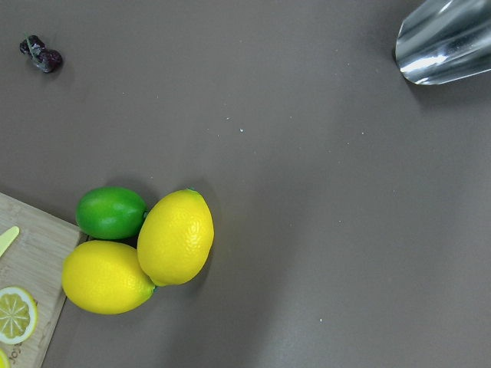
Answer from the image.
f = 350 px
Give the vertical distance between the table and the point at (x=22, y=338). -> 19 millimetres
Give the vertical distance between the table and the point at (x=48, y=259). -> 17 millimetres
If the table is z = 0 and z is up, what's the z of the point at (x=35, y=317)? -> 17 millimetres
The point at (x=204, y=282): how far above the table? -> 0 millimetres
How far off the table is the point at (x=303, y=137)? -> 0 millimetres
